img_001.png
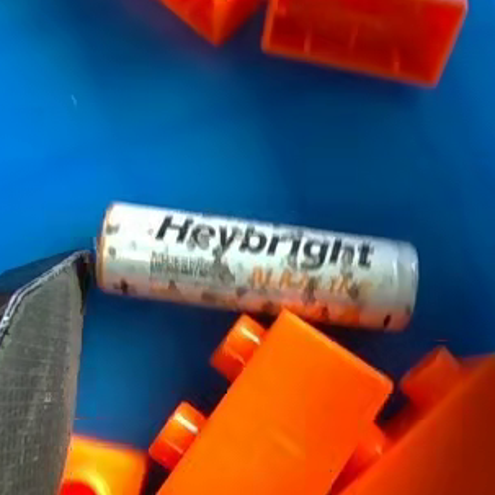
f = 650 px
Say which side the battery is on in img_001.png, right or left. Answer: Left.
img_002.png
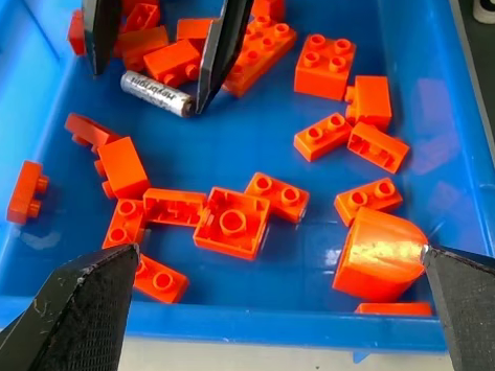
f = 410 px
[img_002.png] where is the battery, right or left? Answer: Left.
